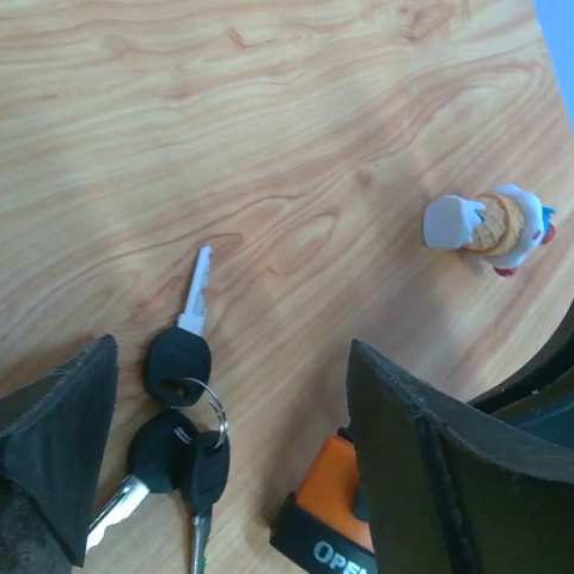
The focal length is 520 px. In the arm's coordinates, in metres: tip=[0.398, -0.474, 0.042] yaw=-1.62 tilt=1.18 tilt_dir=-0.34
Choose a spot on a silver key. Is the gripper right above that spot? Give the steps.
Silver key: at (195, 313)
Going straight down, the gripper lands at: (198, 355)
Offset right in the image ≈ 0.001 m
Offset up in the image ≈ 0.014 m
Image right, in the arm's axes = (cos(yaw), sin(yaw)) = (cos(-1.62), sin(-1.62)) = (-0.049, -0.999)
Image up, in the arm's axes = (-sin(yaw), cos(yaw)) = (0.999, -0.049)
Move = offset right × image right + offset up × image up = 0.001 × (-0.049, -0.999) + 0.014 × (0.999, -0.049) = (0.014, -0.002) m
Target = tip + move = (0.398, -0.474) + (0.014, -0.002) = (0.412, -0.476) m
Distance to move = √(0.014² + (-0.002)²) = 0.014 m
Lined up (within 0.02 m)? 0.014 < 0.02, so yes
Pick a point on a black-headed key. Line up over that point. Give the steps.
Black-headed key: at (159, 445)
Going straight down, the gripper lands at: (198, 355)
Offset right in the image ≈ -0.012 m
Offset up in the image ≈ -0.028 m
Image right, in the arm's axes = (cos(yaw), sin(yaw)) = (cos(-1.62), sin(-1.62)) = (-0.049, -0.999)
Image up, in the arm's axes = (-sin(yaw), cos(yaw)) = (0.999, -0.049)
Move = offset right × image right + offset up × image up = -0.012 × (-0.049, -0.999) + (-0.028) × (0.999, -0.049) = (-0.027, 0.013) m
Target = tip + move = (0.398, -0.474) + (-0.027, 0.013) = (0.371, -0.461) m
Distance to move = √((-0.027)² + 0.013²) = 0.030 m
Lined up already (within 0.02 m)? 0.030 ≥ 0.02, so no
